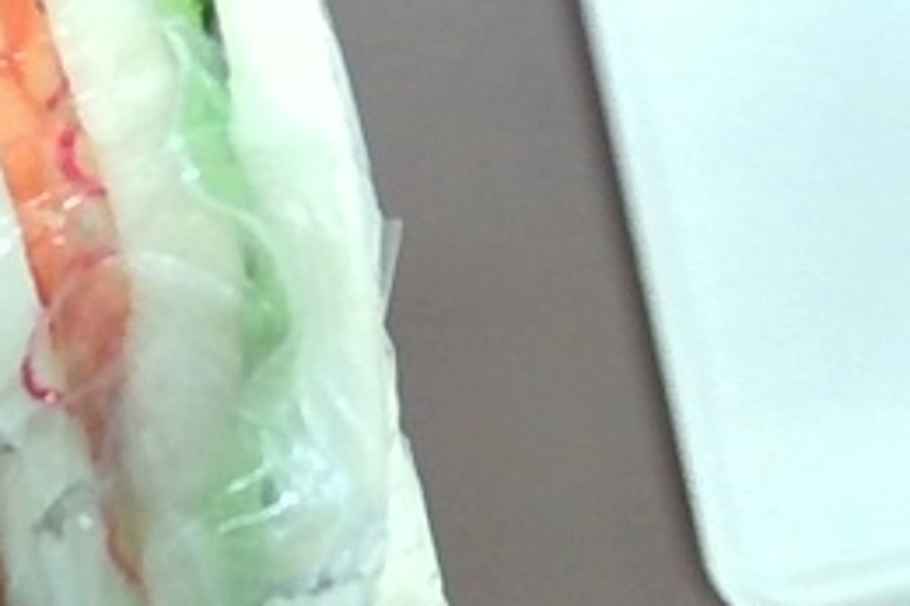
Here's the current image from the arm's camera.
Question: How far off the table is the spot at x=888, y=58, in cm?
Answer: 0.0 centimeters

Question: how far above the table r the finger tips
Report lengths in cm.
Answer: 25.4 centimeters

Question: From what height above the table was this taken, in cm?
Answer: 41.0 centimeters

